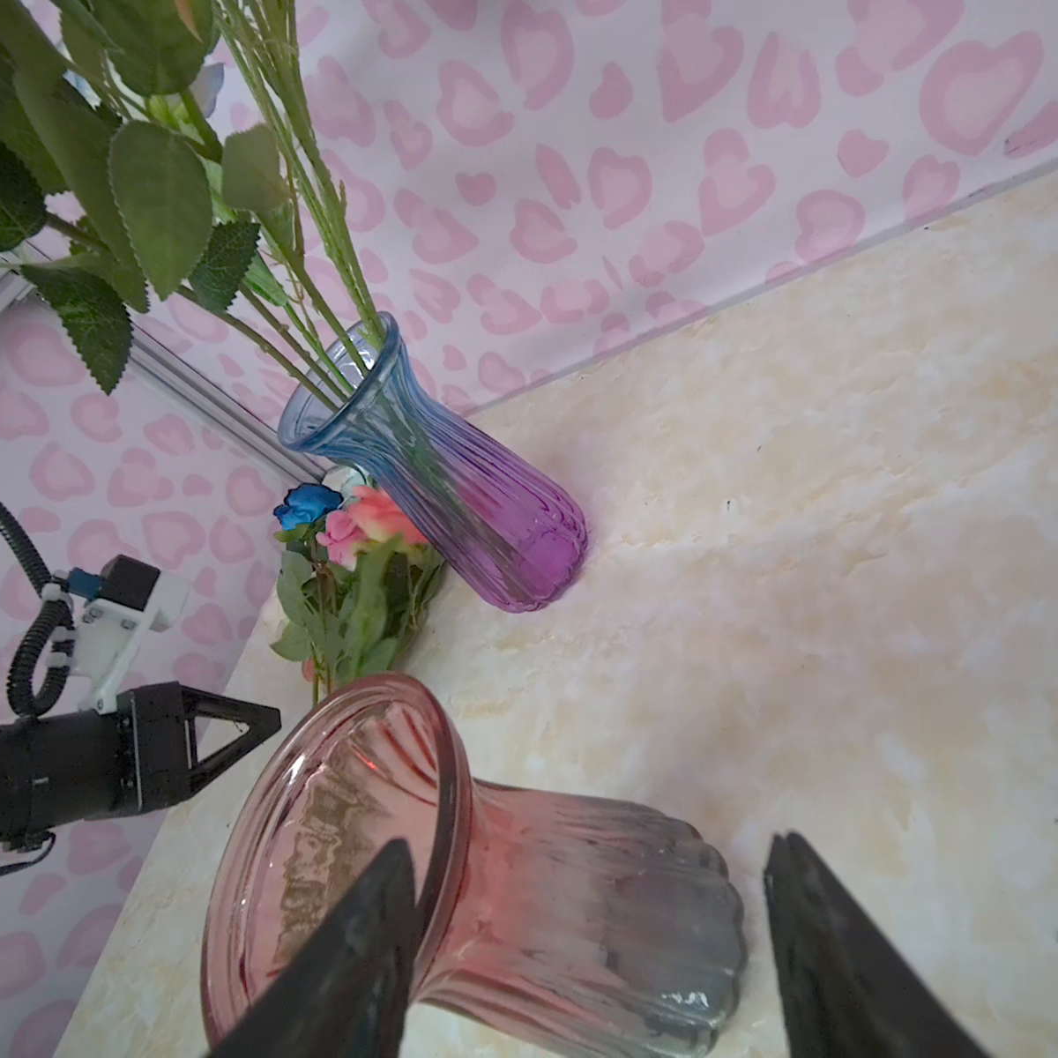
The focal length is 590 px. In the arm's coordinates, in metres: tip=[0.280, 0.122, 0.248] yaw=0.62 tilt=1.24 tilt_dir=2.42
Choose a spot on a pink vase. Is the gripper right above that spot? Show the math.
Pink vase: at (577, 901)
Going straight down, the gripper lands at: (901, 986)
Error right in the image ≈ -0.078 m
Error up in the image ≈ 0.020 m
Image right, in the arm's axes = (cos(yaw), sin(yaw)) = (cos(0.62), sin(0.62)) = (0.814, 0.581)
Image up, in the arm's axes = (-sin(yaw), cos(yaw)) = (-0.581, 0.814)
Move = error right × image right + error up × image up = -0.078 × (0.814, 0.581) + 0.020 × (-0.581, 0.814) = (-0.075, -0.029) m
Goal = tip + move = (0.280, 0.122) + (-0.075, -0.029) = (0.205, 0.093) m
Length of the move = √((-0.075)² + (-0.029)²) = 0.080 m
Lined up (within 0.02 m)? 0.080 ≥ 0.02, so no
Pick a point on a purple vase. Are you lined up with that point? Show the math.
Purple vase: at (507, 526)
Going straight down, the gripper lands at: (901, 986)
Error right in the image ≈ -0.167 m
Error up in the image ≈ 0.260 m
Image right, in the arm's axes = (cos(yaw), sin(yaw)) = (cos(0.62), sin(0.62)) = (0.814, 0.581)
Image up, in the arm's axes = (-sin(yaw), cos(yaw)) = (-0.581, 0.814)
Move = error right × image right + error up × image up = -0.167 × (0.814, 0.581) + 0.260 × (-0.581, 0.814) = (-0.287, 0.115) m
Goal = tip + move = (0.280, 0.122) + (-0.287, 0.115) = (-0.007, 0.237) m
Length of the move = √((-0.287)² + 0.115²) = 0.309 m
Lined up (within 0.02 m)? 0.309 ≥ 0.02, so no
